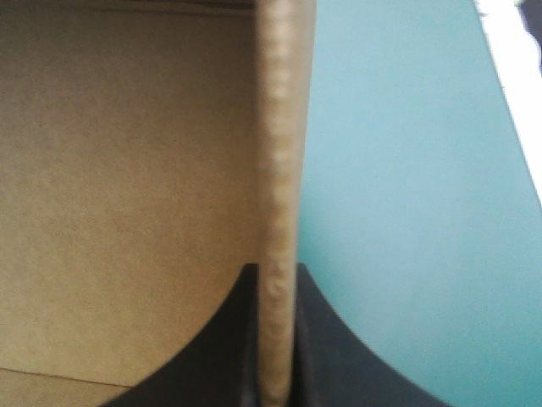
What distance separates the spot at (235, 114) from the camera? Use a full sentence.

The picture puts the spot at (235, 114) at a depth of 164 millimeters.

How far is it from the spot at (233, 346) over to the spot at (235, 114)? Reply in plain English.

Straight-line distance, the spot at (233, 346) to the spot at (235, 114): 104 millimeters.

For the spot at (60, 378) and the spot at (233, 346), whose distance to the camera is larger? Use a full sentence.

Of the spot at (60, 378) and the spot at (233, 346), the one sitting further away is the spot at (60, 378).

Looking at this photo, what's the depth of the spot at (403, 384)? Use a full sentence.

Relative to the camera, the spot at (403, 384) sits at a depth of 66 millimeters.

Range to the spot at (55, 12)? Use a full sentence.

Looking through the camera, the spot at (55, 12) is about 164 millimeters away.

For this image, determine the depth of the spot at (69, 20). Use a full sentence.

The spot at (69, 20) has a depth from the camera of 164 millimeters.

please estimate depth for the spot at (139, 172)
Use a full sentence.

The spot at (139, 172) appears at a camera distance of 173 millimeters.

